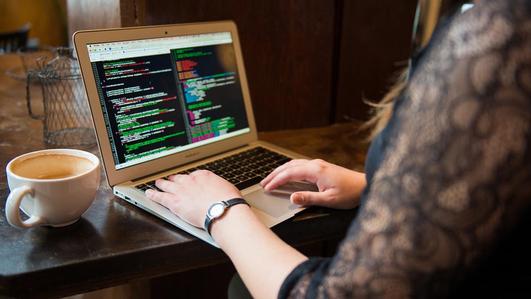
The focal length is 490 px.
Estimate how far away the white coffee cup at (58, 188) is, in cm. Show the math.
Edge pixels: (7, 181), (100, 181)
Actual size ~ 14.8 cm
Apparent size = 100 - 7 = 93 px
Depth = focal length * actual size / apparent size = 490 * 14.8 / 93 = 78.0 cm
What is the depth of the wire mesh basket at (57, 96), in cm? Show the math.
Edge pixels: (46, 46), (69, 146)
Actual size ~ 25.4 cm
Apparent size = sqrt((69 - 46)**2 + (146 - 46)**2) = 103 px
Depth = focal length * actual size / apparent size = 490 * 25.4 / 103 = 120.8 cm
